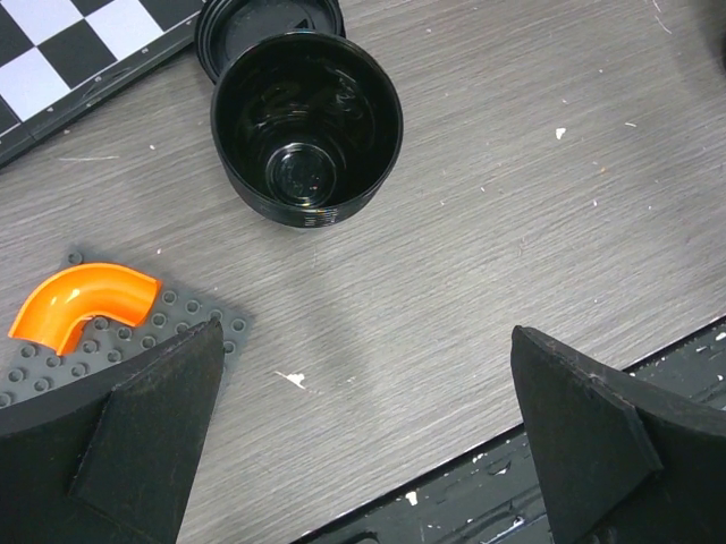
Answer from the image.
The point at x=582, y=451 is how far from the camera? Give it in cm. Somewhere near 9.8 centimetres.
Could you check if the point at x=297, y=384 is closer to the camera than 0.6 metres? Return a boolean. true
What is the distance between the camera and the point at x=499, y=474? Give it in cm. Approximately 35.5 centimetres.
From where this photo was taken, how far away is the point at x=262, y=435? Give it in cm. Roughly 33.5 centimetres.
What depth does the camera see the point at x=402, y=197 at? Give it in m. It's 0.365 metres away.
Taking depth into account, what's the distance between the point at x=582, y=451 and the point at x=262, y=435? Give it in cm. About 27.3 centimetres, straight-line.
